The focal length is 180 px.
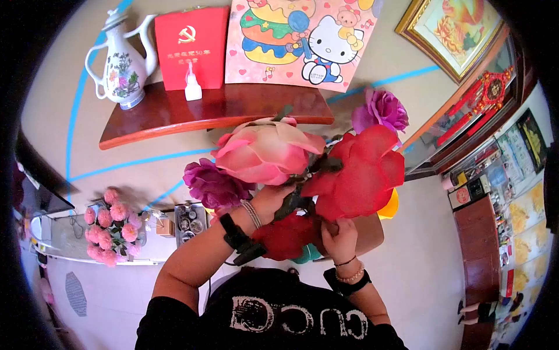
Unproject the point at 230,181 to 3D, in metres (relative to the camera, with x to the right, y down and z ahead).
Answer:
(-0.130, -0.014, 0.410)

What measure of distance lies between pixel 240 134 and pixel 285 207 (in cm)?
18.2

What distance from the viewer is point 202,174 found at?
390mm

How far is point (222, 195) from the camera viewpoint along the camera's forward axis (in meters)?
0.415

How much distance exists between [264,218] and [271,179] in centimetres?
8.9

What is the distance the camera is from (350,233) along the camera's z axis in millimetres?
350

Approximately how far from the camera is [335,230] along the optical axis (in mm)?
347

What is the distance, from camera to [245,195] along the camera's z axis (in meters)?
0.450

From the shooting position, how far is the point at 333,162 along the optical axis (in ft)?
1.091

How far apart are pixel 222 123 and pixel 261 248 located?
25.4cm

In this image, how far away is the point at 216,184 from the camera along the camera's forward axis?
398 mm

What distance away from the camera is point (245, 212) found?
12.37 inches

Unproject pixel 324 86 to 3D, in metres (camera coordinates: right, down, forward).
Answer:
(0.098, -0.252, 0.390)

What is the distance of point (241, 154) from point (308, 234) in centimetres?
29.4

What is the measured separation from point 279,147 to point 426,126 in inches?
40.98

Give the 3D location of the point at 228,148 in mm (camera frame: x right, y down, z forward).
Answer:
(-87, -60, 262)

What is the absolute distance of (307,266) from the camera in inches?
53.24
